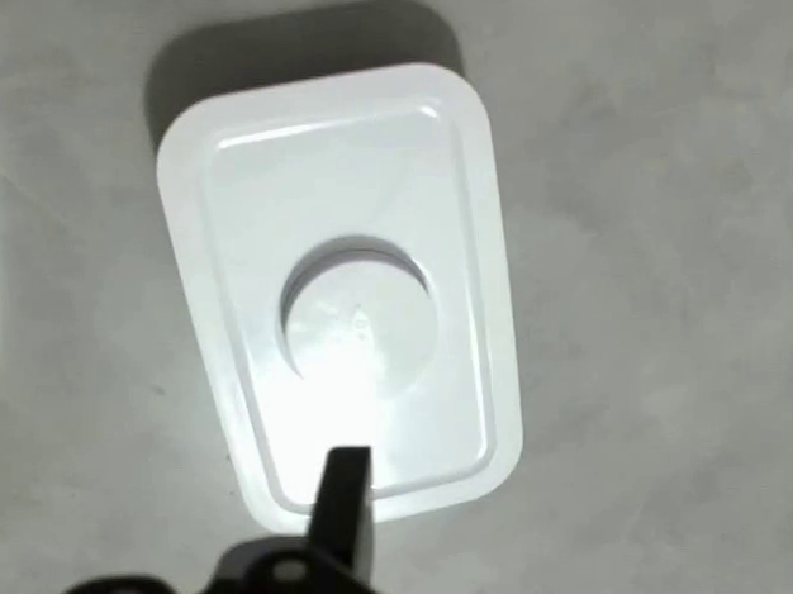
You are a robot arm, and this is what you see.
[request] The round button or the white lid: which is more compact in the real world? Format: JSON
[reply] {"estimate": "round button"}
[request] Work out the camera-relative left/right, up/down and forward/back move that takes the white lid seen at [324, 172] to the spot where the round button seen at [359, 309] is. Measure in millimetres. Positive means right and up and forward. Format: JSON
[reply] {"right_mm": 9, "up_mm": -41, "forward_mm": 11}
